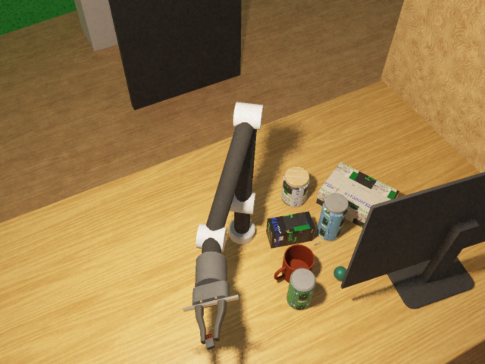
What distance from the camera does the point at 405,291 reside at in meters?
1.35

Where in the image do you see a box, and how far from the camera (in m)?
[356,192], 1.492 m

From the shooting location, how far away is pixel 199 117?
8.959 feet

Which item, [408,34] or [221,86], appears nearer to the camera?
[408,34]

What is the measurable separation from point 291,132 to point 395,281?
0.64 meters

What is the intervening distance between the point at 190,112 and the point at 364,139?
128.8 cm

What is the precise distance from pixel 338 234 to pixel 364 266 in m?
0.26

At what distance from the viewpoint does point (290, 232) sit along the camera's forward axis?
1391 millimetres

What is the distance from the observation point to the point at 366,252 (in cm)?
112.7

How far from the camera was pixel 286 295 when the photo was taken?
1334 mm

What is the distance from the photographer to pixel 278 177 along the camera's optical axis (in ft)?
5.28

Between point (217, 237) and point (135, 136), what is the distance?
1.62 m

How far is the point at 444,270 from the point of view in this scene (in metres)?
1.33

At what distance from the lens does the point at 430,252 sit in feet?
4.16

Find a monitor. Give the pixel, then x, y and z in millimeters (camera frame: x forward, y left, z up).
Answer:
(422, 239), at (1180, -436, -139)

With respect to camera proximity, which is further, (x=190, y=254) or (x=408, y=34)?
(x=408, y=34)

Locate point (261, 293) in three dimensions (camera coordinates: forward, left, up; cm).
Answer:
(135.0, -5.2, -31.0)

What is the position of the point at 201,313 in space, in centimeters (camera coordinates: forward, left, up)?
(103.0, 8.6, -27.8)

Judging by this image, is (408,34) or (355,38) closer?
(408,34)
